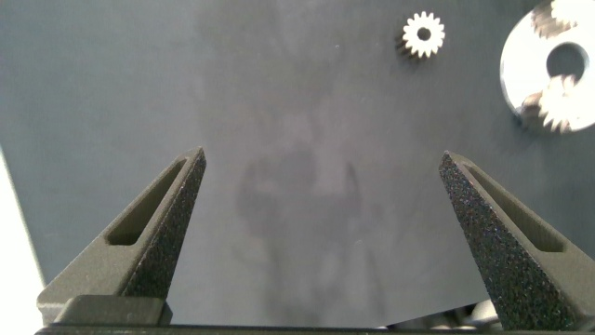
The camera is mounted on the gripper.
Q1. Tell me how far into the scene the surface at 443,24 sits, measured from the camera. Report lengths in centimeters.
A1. Approximately 32.3 centimeters

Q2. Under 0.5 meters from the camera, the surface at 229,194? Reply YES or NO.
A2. YES

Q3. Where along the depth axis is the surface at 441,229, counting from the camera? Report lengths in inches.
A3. Approximately 13.4 inches

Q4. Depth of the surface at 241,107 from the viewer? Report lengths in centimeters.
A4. Approximately 32.7 centimeters

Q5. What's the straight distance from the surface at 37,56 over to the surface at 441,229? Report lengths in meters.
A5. Approximately 0.478 meters

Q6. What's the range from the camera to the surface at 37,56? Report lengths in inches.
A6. Approximately 12.5 inches

